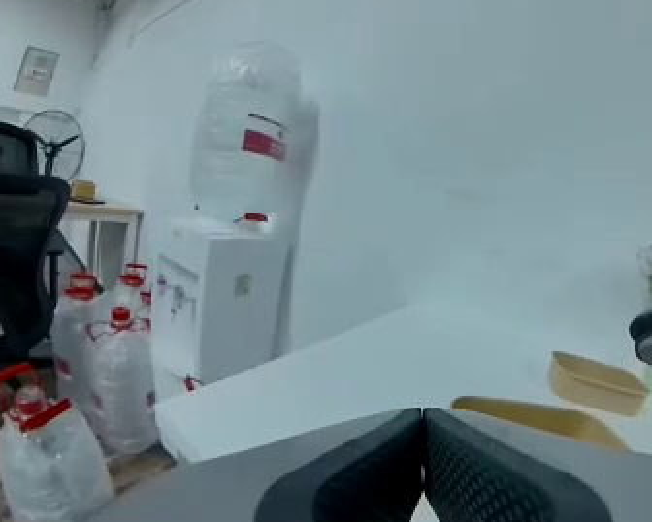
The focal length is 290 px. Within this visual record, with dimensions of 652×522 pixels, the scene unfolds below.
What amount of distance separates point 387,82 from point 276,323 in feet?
2.694

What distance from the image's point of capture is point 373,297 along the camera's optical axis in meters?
0.787

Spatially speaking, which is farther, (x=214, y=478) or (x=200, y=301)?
(x=200, y=301)

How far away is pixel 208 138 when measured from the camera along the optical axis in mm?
774

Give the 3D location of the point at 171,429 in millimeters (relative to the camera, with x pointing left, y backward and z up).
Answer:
(136, -227, -136)

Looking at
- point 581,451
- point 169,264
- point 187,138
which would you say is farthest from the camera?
point 187,138

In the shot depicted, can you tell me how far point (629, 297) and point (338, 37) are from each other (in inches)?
45.04

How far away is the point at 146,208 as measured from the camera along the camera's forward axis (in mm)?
1651

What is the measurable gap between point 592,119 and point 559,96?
0.098 meters

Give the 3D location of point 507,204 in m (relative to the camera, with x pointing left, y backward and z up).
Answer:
(-0.406, -0.577, 0.135)

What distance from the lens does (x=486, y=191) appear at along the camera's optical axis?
60.6cm

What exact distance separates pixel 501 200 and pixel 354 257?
0.419 metres

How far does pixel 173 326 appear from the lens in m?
0.837

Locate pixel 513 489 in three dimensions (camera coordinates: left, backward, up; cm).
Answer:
(-4.1, -4.9, -5.6)

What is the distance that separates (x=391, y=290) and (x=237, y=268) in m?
0.410

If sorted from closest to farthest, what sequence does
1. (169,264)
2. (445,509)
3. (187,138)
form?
1. (445,509)
2. (169,264)
3. (187,138)

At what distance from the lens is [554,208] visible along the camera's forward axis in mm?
512

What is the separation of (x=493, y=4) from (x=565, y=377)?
944 millimetres

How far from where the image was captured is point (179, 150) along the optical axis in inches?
56.49

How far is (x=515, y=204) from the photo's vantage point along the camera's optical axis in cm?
56.6

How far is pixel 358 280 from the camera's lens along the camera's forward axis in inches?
32.11

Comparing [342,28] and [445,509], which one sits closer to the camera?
[445,509]

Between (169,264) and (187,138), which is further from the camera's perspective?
(187,138)
